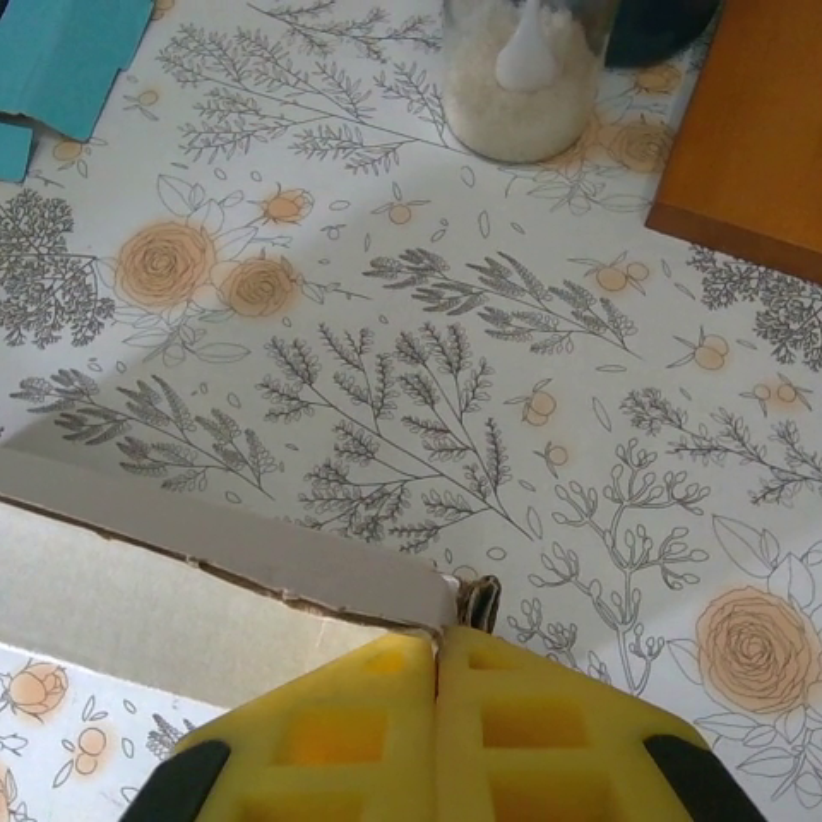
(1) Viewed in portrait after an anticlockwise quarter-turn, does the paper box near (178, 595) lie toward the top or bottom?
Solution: Bottom
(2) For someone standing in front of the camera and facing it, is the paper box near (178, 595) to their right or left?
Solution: Right
